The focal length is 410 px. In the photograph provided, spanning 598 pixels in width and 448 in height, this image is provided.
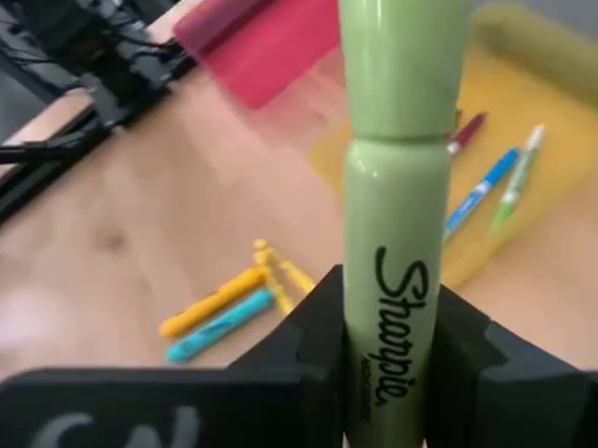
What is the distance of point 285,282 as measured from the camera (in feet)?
1.366

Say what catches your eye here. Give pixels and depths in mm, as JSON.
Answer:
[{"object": "light green marker", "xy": [398, 186], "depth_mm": 62}]

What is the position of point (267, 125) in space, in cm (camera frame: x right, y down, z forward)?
(-3.9, -12.8, 53.5)

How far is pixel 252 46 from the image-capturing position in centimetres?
62.2

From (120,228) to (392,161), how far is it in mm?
554

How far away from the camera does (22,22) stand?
52.6cm

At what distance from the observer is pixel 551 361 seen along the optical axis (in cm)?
5.7

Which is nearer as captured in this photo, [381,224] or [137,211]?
[381,224]

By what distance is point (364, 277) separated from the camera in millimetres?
68

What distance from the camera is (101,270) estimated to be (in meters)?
0.535

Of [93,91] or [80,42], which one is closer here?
[80,42]

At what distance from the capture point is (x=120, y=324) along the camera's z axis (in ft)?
1.578

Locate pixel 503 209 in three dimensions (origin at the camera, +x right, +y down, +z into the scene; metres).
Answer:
(0.183, -0.013, 0.346)

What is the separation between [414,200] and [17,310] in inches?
25.40

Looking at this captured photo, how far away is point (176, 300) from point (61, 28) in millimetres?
376

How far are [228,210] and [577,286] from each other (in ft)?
1.200

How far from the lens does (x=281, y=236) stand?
44.6 cm

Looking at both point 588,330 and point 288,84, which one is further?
point 288,84
